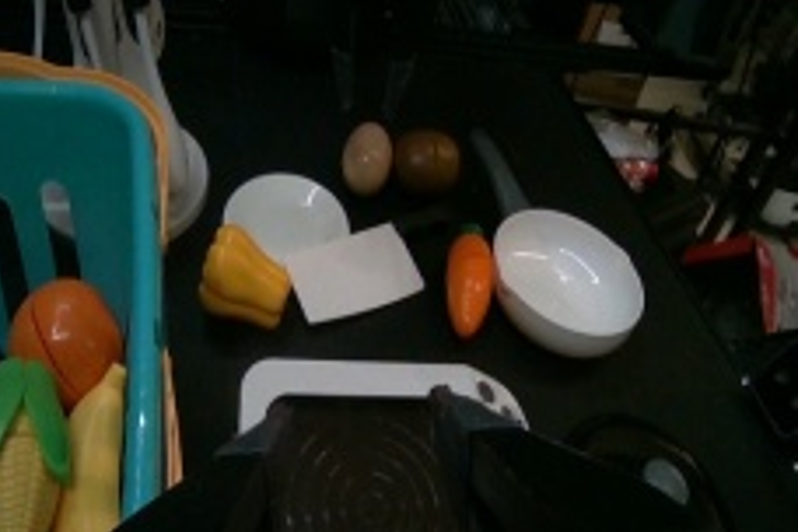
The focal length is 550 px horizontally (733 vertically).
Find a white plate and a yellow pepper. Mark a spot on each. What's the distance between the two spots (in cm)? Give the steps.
White plate: pixel (285, 215), depth: about 46.2 cm
Yellow pepper: pixel (239, 281), depth: about 36.3 cm
Difference across the image: about 5.3 cm
Depth difference = 46.2 - 36.3 = 9.9 cm
Straight-line distance = sqrt(difference across the image^2 + depth difference^2) = sqrt(5.3^2 + 9.9^2) = 11.2 cm
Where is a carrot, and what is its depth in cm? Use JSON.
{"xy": [470, 264], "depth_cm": 42.5}
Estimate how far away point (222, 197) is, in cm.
46.7
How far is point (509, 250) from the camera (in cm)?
46.1
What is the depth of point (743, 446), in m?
0.410
